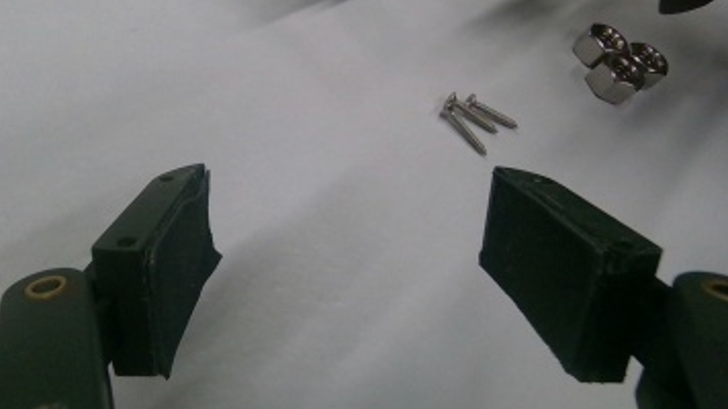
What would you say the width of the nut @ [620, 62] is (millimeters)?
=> It's about 22 mm across.
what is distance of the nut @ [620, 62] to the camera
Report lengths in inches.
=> Roughly 8.2 in from the viewpoint.
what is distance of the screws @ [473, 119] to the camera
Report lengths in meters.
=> Its depth is about 0.182 m.
